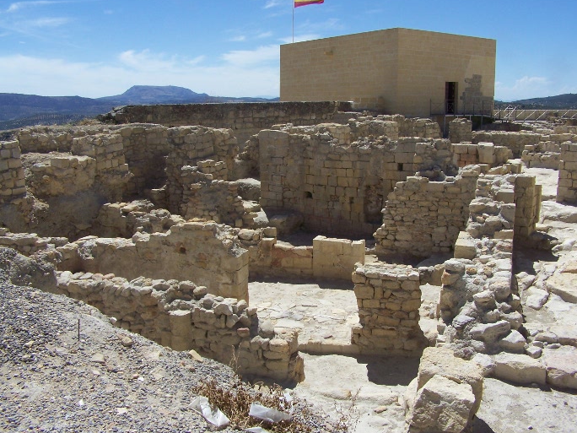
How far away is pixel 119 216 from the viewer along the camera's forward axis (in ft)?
32.1

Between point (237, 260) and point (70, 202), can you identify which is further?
point (70, 202)

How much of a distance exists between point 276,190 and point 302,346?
654cm

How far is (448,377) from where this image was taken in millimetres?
3692

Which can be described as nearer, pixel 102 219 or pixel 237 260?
pixel 237 260

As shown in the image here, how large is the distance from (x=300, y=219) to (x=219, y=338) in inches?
284

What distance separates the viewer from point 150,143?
12.9 metres

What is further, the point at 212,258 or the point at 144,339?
the point at 212,258

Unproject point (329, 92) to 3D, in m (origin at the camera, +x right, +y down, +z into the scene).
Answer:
(2.06, -6.22, 26.64)

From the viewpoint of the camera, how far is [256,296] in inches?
349

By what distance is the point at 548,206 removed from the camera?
10.8 m

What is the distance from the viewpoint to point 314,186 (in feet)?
40.7

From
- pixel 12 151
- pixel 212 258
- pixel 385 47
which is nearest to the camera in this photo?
pixel 212 258

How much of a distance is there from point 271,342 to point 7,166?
582cm

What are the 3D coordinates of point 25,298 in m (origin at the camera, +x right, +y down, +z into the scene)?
(-2.36, 0.73, 4.82)

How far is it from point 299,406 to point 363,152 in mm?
8324

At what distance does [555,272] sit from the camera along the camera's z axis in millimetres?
6906

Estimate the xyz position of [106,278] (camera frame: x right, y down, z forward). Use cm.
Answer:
(-218, 74, 642)

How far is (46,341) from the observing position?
4.10 meters

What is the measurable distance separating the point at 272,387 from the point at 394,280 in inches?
87.2

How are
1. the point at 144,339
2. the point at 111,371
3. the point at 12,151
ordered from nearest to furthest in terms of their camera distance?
the point at 111,371 → the point at 144,339 → the point at 12,151

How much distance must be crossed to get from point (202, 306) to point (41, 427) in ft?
8.60

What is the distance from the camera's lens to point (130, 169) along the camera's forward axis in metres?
12.4
